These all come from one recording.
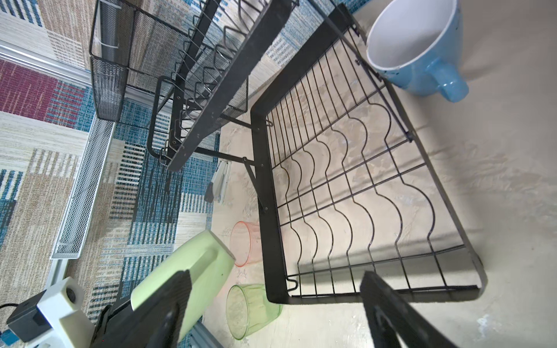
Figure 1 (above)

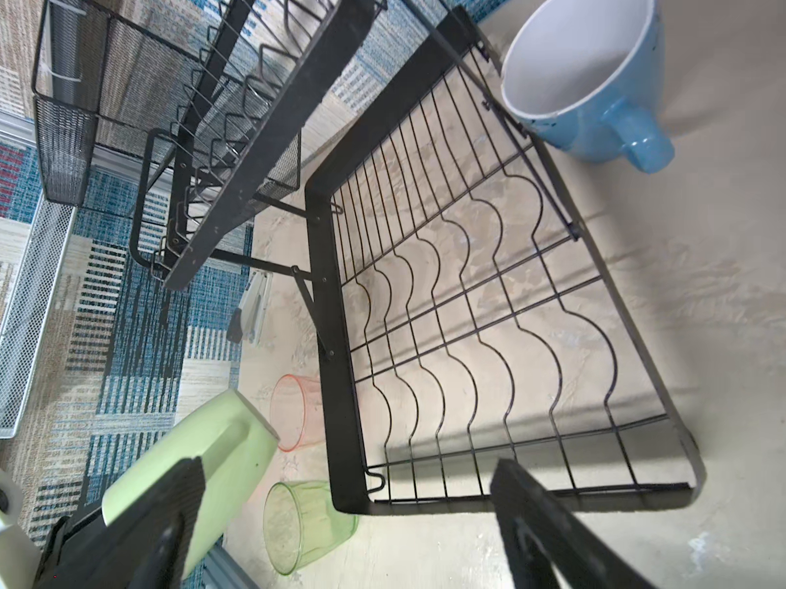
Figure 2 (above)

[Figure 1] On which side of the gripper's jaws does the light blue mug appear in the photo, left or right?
right
